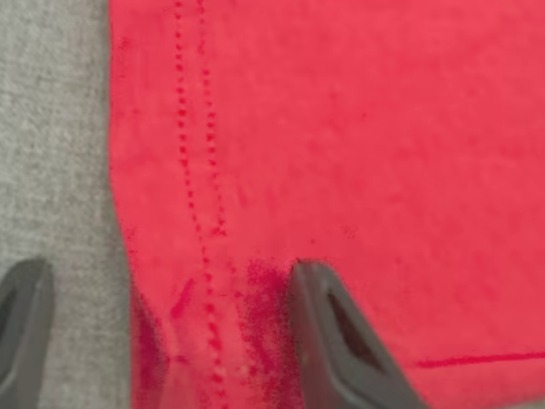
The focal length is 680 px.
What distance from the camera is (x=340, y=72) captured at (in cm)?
13.2

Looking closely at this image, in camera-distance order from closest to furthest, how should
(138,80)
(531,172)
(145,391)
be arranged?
(145,391) → (138,80) → (531,172)

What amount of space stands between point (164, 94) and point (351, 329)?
0.165ft

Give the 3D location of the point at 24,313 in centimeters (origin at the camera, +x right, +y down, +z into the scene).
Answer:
(-3.1, 1.4, 8.1)

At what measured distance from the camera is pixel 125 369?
90 millimetres

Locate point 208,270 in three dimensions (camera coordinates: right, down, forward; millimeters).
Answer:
(-9, 10, 99)

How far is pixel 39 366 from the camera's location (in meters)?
0.081

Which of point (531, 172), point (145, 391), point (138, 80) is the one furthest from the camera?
point (531, 172)

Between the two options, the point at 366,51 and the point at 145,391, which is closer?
the point at 145,391

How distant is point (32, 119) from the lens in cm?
10.4

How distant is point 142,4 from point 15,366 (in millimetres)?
72

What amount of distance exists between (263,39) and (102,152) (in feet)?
0.132

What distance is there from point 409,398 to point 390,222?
0.137ft

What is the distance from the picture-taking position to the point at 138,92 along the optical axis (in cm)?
11.2

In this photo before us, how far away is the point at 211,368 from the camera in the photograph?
0.091 meters

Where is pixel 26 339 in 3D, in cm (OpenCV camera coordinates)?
(-3.0, 1.7, 7.9)

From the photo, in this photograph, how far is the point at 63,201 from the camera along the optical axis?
0.099 meters

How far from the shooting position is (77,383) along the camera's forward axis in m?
0.087

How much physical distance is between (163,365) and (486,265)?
2.36 inches

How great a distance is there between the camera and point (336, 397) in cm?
8.3

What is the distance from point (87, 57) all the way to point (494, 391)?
0.085 metres

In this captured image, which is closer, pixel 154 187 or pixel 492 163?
pixel 154 187

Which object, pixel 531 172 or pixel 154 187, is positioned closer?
pixel 154 187
